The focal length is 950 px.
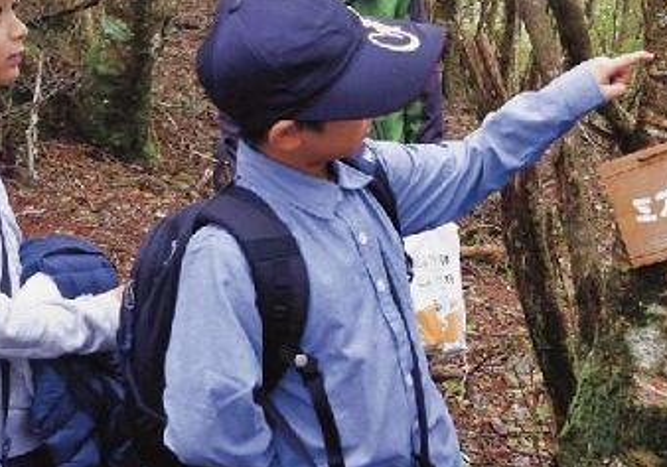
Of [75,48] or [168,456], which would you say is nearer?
[168,456]

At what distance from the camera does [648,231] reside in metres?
2.13

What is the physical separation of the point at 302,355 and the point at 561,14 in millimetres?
1174

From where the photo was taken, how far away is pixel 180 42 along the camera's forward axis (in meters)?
12.1

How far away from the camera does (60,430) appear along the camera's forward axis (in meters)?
2.47

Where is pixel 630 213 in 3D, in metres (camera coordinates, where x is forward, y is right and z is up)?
(2.15, 0.69, 0.05)

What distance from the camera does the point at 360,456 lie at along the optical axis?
6.96 feet

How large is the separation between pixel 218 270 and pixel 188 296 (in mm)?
80

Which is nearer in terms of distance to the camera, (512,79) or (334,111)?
(334,111)

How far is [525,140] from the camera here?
237 centimetres

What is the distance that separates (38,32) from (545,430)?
17.6ft

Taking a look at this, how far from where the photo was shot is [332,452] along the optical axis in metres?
2.10

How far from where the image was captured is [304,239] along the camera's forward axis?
2095mm

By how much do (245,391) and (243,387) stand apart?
0.03ft

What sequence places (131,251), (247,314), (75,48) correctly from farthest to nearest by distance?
(75,48)
(131,251)
(247,314)

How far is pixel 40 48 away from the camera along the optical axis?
7929mm

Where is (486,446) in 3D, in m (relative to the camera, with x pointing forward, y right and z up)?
(4.71, 0.76, -1.06)

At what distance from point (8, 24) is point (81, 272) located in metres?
0.66

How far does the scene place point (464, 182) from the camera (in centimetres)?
245

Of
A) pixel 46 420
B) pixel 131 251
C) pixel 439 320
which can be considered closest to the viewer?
pixel 46 420

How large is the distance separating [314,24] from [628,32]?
16756mm

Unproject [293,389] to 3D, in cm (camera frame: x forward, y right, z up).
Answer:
(213, -8, -34)

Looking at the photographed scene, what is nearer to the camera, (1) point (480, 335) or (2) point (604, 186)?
(2) point (604, 186)
